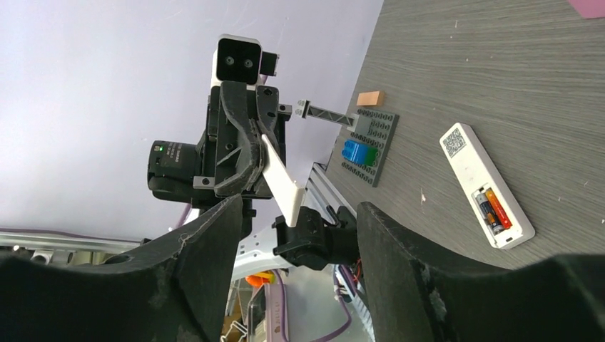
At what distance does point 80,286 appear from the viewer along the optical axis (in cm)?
4.4

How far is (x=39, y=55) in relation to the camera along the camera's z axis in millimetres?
572

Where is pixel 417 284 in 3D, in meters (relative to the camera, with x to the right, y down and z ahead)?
(0.025, 0.025, 0.068)

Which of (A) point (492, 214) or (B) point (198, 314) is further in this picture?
(A) point (492, 214)

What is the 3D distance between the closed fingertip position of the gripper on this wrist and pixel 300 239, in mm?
321

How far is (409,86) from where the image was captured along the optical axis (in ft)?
1.628

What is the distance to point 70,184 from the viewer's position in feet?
2.208

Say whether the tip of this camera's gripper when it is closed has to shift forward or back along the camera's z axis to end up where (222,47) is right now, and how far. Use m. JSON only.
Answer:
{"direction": "forward", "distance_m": 0.136}

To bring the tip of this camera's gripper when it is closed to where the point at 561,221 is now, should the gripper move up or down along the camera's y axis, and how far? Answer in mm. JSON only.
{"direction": "down", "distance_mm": 26}

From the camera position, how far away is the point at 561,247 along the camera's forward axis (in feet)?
0.857

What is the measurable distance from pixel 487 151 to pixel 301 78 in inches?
18.31

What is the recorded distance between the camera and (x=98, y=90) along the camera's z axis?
0.616 m

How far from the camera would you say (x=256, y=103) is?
0.265 meters

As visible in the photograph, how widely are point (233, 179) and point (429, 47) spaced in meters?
0.398

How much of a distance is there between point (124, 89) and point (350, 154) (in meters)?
0.479

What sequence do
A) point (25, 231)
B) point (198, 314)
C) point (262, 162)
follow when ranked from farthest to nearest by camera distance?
point (25, 231) > point (262, 162) > point (198, 314)

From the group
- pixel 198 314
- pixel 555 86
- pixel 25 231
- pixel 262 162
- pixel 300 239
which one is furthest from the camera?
pixel 25 231

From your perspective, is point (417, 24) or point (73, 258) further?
point (73, 258)

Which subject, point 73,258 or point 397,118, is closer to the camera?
point 397,118

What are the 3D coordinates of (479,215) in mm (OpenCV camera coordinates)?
(180, 45, 315)

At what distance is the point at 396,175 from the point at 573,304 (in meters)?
0.469

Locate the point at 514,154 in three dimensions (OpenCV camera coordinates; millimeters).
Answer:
(215, -18, 313)

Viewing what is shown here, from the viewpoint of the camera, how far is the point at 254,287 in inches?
36.66

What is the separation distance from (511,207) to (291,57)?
1.770 feet

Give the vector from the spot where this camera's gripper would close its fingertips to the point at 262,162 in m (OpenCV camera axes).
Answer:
(-0.022, -0.023, 0.039)

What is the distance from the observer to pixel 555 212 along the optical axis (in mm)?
269
